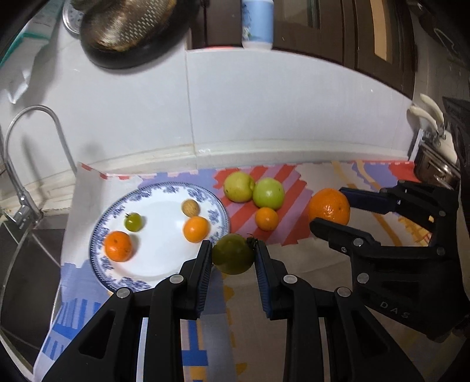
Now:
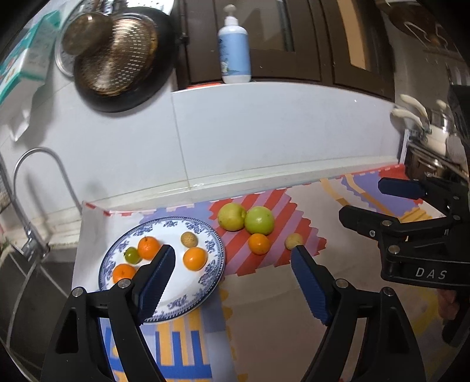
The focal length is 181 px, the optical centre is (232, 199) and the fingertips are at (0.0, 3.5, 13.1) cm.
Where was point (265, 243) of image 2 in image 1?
[274, 218]
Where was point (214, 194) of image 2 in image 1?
[221, 161]
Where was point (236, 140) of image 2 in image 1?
[250, 107]
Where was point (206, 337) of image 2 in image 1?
[203, 319]
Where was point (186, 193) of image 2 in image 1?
[190, 158]
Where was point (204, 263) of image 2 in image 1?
[206, 234]
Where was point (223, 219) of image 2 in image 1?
[229, 189]
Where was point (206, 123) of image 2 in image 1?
[220, 86]
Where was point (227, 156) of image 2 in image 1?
[239, 123]
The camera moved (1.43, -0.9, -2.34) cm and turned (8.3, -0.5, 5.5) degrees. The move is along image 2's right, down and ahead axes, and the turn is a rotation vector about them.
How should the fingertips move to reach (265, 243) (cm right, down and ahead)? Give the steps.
Same point in image 1: (274, 218)
Lens distortion: small
With the camera's turn undone = (274, 218) rotated by (-8.3, 0.5, -5.5) degrees = (280, 241)
Shift in x = 280 − 265 = 15 px
Pixels from centre = 280 − 232 = 48 px
Depth = (focal length × move right − pixels from centre × move ahead) / shift = (181 × 1.43 − 48 × (-2.34)) / 15 = (258.83 − (-112.32)) / 15 = 371.15 / 15 = 24.7 cm
Right of the camera = (x − centre x) × depth / focal length = (265 − 232) × 24.7 / 181 = 4.5 cm
Down from the camera = (y − centre y) × depth / focal length = (243 − 199) × 24.7 / 181 = 6.0 cm
Offset = (right, down, depth) − fingertips = (4.5, 6.0, 24.7) − (0.0, 3.5, 13.1) = (4.5, 2.5, 11.6) cm
Would the fingertips close on that exact spot? no
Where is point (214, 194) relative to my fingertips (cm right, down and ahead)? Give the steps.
Same point in image 1: (221, 161)
Lens distortion: small
With the camera's turn undone = (221, 161) rotated by (-8.3, 0.5, -5.5) degrees = (221, 189)
Shift in x = 221 − 214 = 7 px, too small to triangulate
Depth by eye ≈ 38.6 cm
Right of the camera = (x − centre x) × depth / focal length = (214 − 232) × 38.6 / 181 = -3.8 cm
Down from the camera = (y − centre y) × depth / focal length = (194 − 199) × 38.6 / 181 = -1.1 cm
Offset = (right, down, depth) − fingertips = (-3.8, -1.1, 38.6) − (0.0, 3.5, 13.1) = (-3.8, -4.6, 25.5) cm
Would the fingertips close on that exact spot? no
